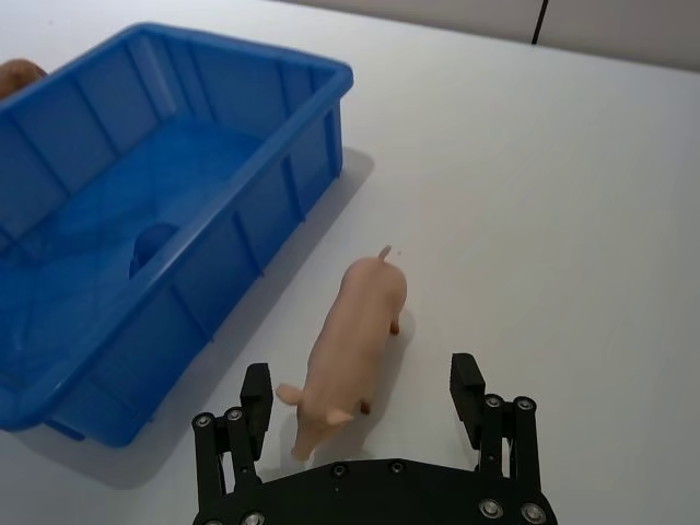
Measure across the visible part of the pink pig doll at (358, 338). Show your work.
True size ~ 8.8 cm
Endpoints: (292, 451), (400, 270)
Size in the image = sqrt((400 - 292)**2 + (451 - 270)**2) = 211 px
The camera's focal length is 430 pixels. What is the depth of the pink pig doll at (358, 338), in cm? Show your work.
Distance from the camera = focal length * true size / size in the image = 430 * 8.8 / 211 = 17.9 cm
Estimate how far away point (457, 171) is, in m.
0.30
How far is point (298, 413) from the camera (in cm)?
16.4
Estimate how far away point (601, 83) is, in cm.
35.8
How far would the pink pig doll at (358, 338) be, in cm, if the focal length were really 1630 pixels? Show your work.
Distance from the camera = focal length * true size / size in the image = 1630 * 8.8 / 211 = 68.0 cm
